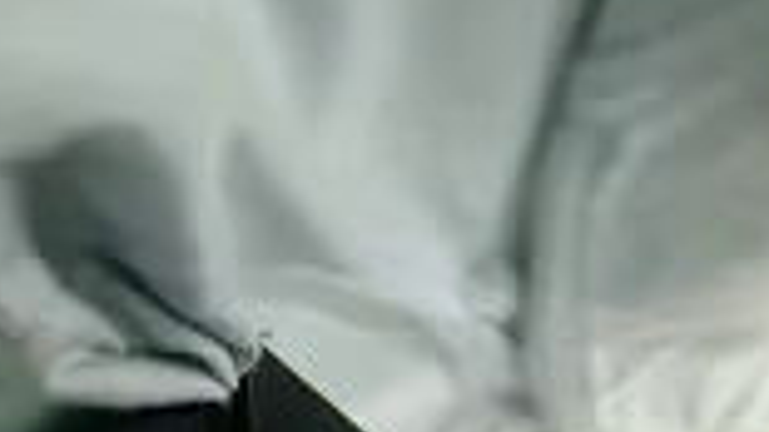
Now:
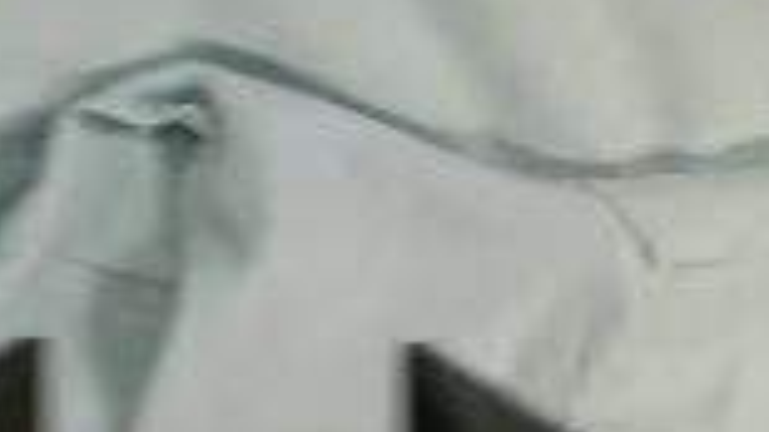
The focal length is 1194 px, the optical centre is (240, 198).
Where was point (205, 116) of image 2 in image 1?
out of view
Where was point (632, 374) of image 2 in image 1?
out of view
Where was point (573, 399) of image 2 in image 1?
out of view
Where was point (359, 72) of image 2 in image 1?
out of view
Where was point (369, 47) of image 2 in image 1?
out of view
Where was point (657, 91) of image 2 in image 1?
out of view
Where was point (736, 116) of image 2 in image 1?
out of view
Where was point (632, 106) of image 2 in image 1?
out of view
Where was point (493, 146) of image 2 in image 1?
out of view
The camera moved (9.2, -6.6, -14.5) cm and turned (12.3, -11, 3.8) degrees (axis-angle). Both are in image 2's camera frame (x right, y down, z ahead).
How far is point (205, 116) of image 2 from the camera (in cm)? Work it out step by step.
Match in image 1: out of view, so can't triangulate
Estimated depth ≈ 28.1 cm
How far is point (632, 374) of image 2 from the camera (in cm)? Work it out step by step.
Match in image 1: out of view, so can't triangulate
Estimated depth ≈ 40.6 cm
